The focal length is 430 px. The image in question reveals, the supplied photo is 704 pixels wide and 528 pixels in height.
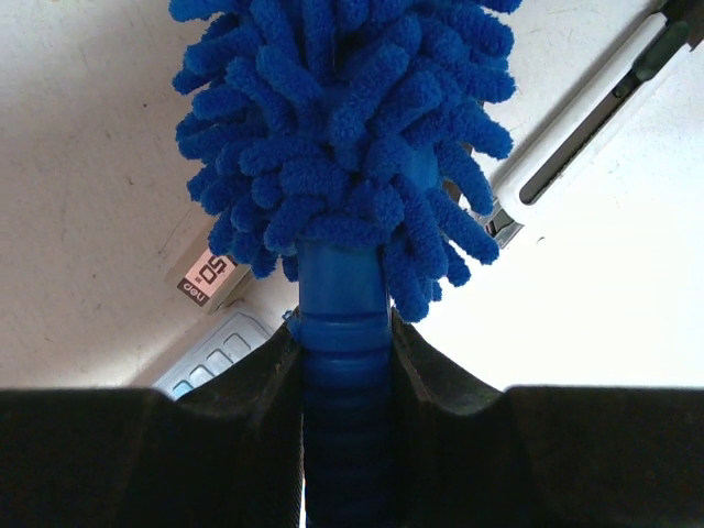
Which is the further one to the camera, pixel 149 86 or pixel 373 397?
pixel 149 86

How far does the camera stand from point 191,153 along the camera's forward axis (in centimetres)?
11.3

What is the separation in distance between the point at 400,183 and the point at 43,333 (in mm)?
192

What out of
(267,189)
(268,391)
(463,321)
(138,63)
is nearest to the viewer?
(268,391)

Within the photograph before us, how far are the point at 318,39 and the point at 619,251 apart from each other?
208mm

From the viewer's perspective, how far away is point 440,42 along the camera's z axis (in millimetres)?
96

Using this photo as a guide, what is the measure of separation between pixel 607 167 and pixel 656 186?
3.1 cm

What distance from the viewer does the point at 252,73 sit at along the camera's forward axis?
0.10m

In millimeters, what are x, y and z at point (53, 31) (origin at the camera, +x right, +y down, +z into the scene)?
(-128, -100, 184)

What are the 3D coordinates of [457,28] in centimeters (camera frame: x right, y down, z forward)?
(2.5, -5.6, 10.2)

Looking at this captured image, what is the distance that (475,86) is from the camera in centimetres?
10.2

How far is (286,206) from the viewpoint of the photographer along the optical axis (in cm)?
10.3

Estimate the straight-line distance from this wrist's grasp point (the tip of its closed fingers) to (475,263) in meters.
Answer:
0.10

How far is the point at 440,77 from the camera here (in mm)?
96

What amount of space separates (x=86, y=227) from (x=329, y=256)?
14.7 centimetres

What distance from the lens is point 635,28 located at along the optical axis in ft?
0.71

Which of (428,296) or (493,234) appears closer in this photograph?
(428,296)

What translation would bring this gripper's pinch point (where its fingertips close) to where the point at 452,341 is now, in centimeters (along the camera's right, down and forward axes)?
(5.4, 2.3, 7.7)

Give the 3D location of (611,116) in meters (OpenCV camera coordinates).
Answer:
(0.127, -0.072, 0.209)

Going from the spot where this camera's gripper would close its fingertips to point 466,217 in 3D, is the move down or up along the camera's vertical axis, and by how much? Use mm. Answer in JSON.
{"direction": "up", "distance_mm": 30}

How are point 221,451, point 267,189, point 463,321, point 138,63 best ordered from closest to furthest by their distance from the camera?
point 221,451 → point 267,189 → point 138,63 → point 463,321

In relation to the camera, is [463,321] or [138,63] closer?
[138,63]

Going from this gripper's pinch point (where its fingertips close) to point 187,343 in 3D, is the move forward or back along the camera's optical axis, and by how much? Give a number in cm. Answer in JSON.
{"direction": "forward", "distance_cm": 5.5}

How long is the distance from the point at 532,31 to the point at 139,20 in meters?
0.18

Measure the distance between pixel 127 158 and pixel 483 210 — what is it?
6.36 inches

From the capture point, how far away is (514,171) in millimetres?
214

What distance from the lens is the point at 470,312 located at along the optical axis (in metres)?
0.23
